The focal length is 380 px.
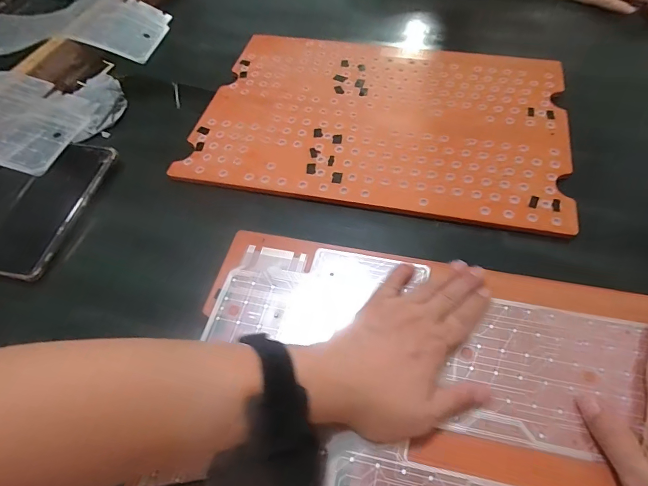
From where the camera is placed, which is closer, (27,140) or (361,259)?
(361,259)

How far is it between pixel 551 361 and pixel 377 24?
2.075ft

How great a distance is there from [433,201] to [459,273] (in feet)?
0.29

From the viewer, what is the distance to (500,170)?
0.38 metres

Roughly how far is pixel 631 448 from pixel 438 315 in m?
0.15

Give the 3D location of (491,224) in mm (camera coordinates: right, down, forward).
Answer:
(167, -18, 356)

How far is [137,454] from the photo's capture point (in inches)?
8.47

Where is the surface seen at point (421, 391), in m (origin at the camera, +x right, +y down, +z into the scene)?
(0.069, 0.103, 0.255)

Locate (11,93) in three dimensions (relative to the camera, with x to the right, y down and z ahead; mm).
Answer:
(-382, -186, 509)

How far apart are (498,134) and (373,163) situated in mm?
148

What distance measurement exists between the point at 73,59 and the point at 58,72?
0.03 metres

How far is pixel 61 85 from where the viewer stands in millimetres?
540

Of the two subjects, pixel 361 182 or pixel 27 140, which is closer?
pixel 361 182

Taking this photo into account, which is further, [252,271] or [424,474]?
[252,271]

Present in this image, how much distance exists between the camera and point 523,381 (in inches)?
10.91

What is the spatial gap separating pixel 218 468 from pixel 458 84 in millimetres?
467

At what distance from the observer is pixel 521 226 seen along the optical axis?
13.74 inches

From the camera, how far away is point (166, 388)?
0.22 metres

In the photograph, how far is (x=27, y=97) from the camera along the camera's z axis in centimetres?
50.7

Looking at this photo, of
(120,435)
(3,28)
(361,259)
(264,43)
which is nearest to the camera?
(120,435)

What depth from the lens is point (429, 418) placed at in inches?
10.06

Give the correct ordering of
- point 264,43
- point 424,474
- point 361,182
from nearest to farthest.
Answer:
point 424,474 < point 361,182 < point 264,43

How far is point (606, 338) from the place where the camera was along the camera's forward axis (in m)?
0.28
